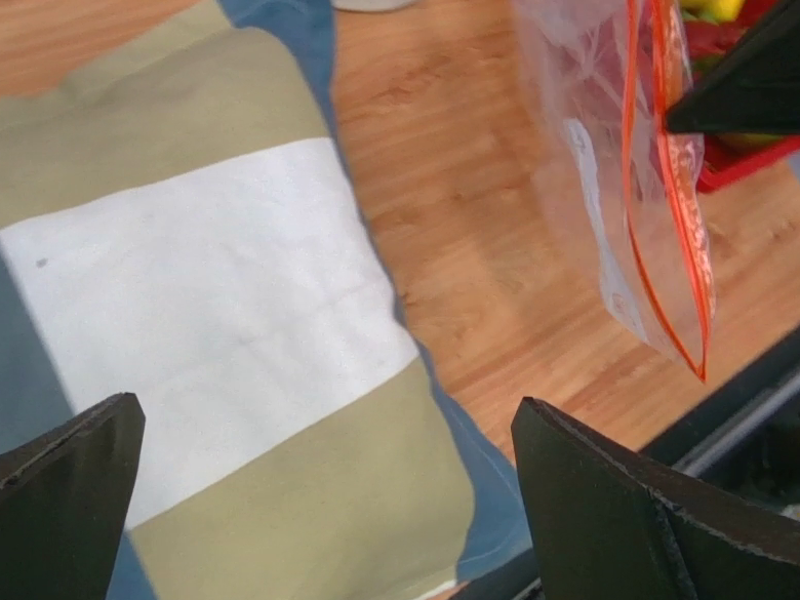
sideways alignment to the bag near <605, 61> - right by 13.8 centimetres
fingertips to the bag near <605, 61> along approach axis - 24.0 centimetres
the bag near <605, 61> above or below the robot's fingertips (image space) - above
